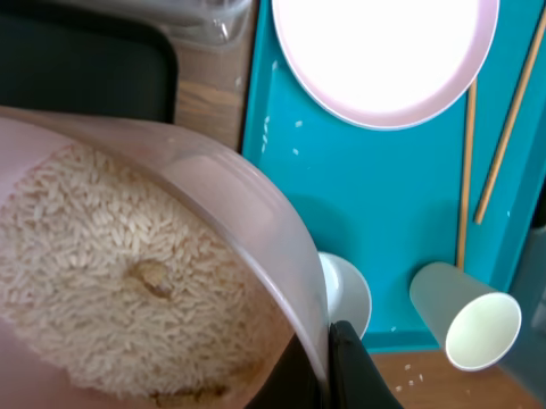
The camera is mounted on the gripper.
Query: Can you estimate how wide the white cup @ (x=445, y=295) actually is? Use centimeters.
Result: 6.7 centimeters
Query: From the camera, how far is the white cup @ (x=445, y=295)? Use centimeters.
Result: 32.8 centimeters
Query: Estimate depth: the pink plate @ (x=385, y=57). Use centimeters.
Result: 30.3 centimeters
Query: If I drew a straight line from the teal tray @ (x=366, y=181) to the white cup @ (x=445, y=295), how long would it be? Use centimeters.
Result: 12.4 centimeters
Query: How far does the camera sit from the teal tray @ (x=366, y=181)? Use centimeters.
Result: 33.5 centimeters
